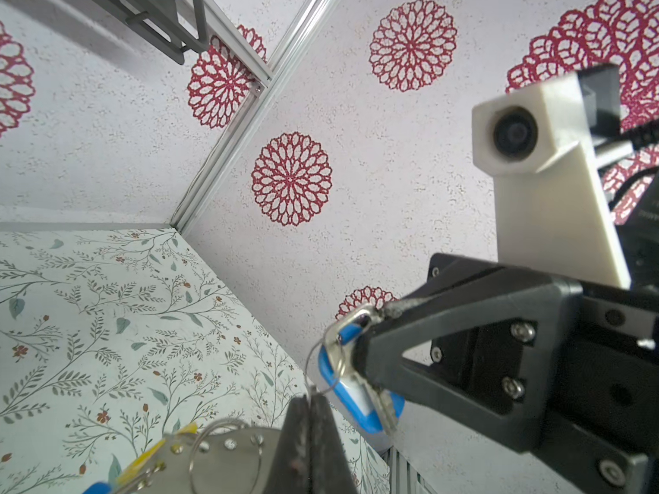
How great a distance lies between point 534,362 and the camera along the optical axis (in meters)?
0.12

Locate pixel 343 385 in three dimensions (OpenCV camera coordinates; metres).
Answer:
(0.005, 0.048, 0.109)

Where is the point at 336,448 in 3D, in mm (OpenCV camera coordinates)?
(2, 46, 72)

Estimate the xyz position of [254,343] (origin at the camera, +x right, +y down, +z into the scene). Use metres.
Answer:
(-0.158, 0.187, 0.592)

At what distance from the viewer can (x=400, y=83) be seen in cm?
62.3

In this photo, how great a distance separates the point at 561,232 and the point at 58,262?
0.58 meters

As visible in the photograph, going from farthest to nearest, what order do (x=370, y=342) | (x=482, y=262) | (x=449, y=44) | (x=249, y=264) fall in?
(x=249, y=264)
(x=449, y=44)
(x=482, y=262)
(x=370, y=342)

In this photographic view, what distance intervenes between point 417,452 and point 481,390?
67.0 cm

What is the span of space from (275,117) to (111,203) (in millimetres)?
400

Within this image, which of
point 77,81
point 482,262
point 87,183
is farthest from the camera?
point 87,183

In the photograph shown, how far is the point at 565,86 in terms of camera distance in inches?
4.50

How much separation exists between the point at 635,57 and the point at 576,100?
2.130 feet

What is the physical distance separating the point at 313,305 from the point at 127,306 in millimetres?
388

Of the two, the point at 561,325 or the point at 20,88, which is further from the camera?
the point at 20,88

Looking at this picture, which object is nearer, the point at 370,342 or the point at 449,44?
the point at 370,342

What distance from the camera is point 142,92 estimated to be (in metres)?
0.47

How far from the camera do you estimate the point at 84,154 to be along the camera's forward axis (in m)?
0.46

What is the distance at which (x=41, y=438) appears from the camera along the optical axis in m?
0.26

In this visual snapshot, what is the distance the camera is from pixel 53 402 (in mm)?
287

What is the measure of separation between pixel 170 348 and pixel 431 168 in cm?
58.2

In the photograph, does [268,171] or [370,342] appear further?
[268,171]

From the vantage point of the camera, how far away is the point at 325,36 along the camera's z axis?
649 mm

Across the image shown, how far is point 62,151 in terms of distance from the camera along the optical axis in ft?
1.40
